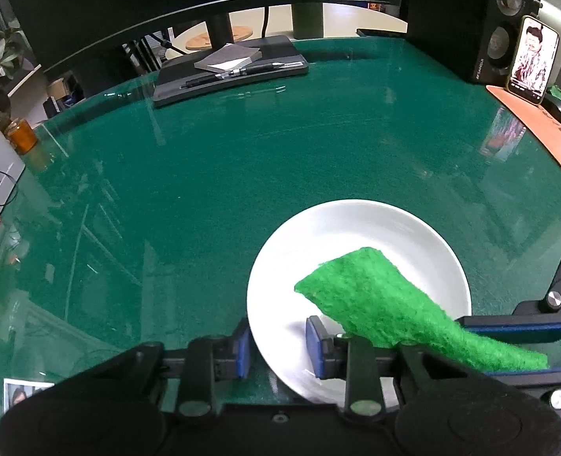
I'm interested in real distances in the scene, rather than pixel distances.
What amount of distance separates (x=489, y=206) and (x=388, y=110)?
16.3 cm

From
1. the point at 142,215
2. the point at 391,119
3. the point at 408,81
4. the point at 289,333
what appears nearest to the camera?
the point at 289,333

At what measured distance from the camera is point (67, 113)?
1.437ft

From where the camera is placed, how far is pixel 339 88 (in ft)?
1.139

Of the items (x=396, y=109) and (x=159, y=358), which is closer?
(x=159, y=358)

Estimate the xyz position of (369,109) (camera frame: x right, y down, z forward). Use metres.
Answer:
(0.103, -0.141, 0.314)

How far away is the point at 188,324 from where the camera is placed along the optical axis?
0.183 m

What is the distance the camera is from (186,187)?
0.850 feet

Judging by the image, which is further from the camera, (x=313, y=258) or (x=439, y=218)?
(x=439, y=218)

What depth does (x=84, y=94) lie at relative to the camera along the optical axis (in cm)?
137.5

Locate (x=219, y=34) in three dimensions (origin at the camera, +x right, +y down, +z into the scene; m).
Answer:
(-0.098, -0.320, 0.396)

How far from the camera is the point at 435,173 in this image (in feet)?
0.812

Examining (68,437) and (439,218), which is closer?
(68,437)

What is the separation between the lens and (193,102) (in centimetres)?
35.7

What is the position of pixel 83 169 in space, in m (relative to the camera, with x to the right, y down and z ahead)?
(-0.249, -0.080, 0.305)

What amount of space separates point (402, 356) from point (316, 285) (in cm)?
4.9

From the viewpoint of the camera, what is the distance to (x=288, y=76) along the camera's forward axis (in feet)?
1.234

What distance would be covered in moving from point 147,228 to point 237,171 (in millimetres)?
96

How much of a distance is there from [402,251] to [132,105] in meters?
0.430

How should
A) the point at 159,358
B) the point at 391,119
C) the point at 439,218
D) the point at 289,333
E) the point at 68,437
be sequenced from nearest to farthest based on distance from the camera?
1. the point at 68,437
2. the point at 159,358
3. the point at 289,333
4. the point at 439,218
5. the point at 391,119

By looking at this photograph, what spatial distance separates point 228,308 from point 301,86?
299mm

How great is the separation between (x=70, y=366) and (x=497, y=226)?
376 mm

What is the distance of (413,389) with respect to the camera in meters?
0.063
